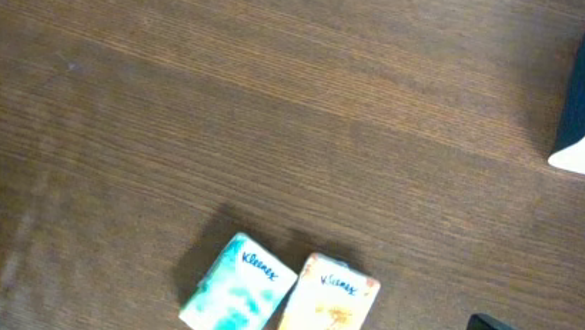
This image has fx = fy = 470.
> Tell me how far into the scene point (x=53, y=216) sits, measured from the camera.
349 millimeters.
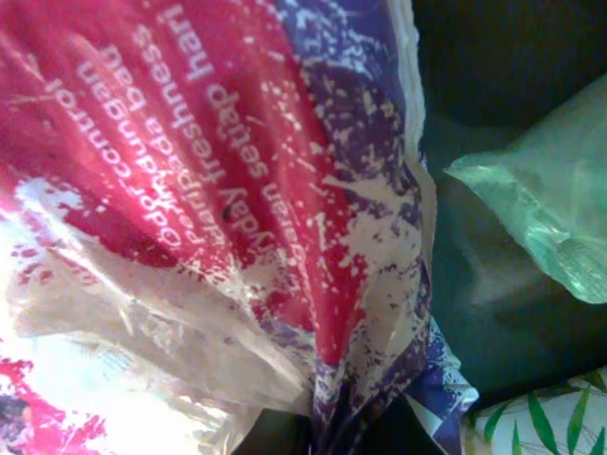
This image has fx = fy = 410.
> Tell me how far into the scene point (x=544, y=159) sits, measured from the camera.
65 millimeters.
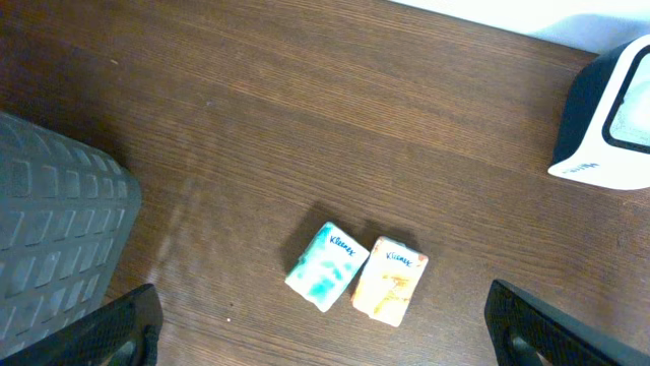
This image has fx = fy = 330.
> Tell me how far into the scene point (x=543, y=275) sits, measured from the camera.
345 millimeters.
